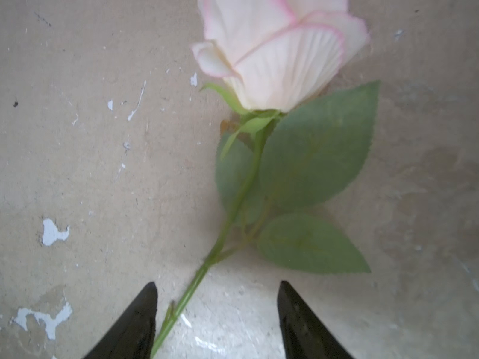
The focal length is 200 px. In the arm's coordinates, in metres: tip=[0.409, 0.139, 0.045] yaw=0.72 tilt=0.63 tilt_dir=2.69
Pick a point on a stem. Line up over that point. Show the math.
Stem: pixel (172, 316)
Where the gripper would land: (231, 271)
Gap right in the picture ~ -0.040 m
Gap up in the picture ~ -0.030 m
Picture right, in the arm's axes = (cos(yaw), sin(yaw)) = (cos(0.72), sin(0.72)) = (0.752, 0.659)
Picture up, in the arm's axes = (-sin(yaw), cos(yaw)) = (-0.659, 0.752)
Move = gap right * picture right + gap up * picture up = -0.040 * (0.752, 0.659) + (-0.030) * (-0.659, 0.752) = (-0.010, -0.049) m
New position = tip + move = (0.409, 0.139) + (-0.010, -0.049) = (0.399, 0.090) m
Length of the move = sqrt((-0.010)**2 + (-0.049)**2) = 0.050 m
Lined up before the move (within 0.02 m)? 0.050 >= 0.02, so no
